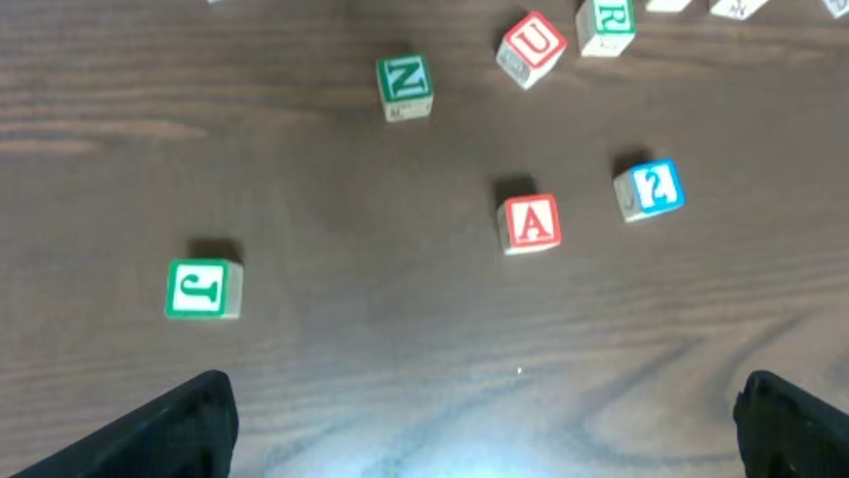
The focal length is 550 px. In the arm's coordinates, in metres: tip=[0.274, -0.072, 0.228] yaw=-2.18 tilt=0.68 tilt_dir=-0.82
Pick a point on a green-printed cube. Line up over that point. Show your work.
Green-printed cube: pixel (405, 84)
Going straight down, the gripper lands at: (414, 349)
Offset right in the picture ≈ -0.012 m
Offset up in the picture ≈ 0.152 m
Picture right, in the arm's axes = (cos(yaw), sin(yaw)) = (cos(-2.18), sin(-2.18)) = (-0.572, -0.820)
Picture up, in the arm's axes = (-sin(yaw), cos(yaw)) = (0.820, -0.572)
Move = offset right · picture right + offset up · picture up = -0.012 · (-0.572, -0.820) + 0.152 · (0.820, -0.572) = (0.132, -0.077) m
Target = tip + move = (0.274, -0.072) + (0.132, -0.077) = (0.406, -0.149) m
Length of the move = √(0.132² + (-0.077)²) = 0.153 m
Lined up to begin with (within 0.02 m)? 0.153 ≥ 0.02, so no
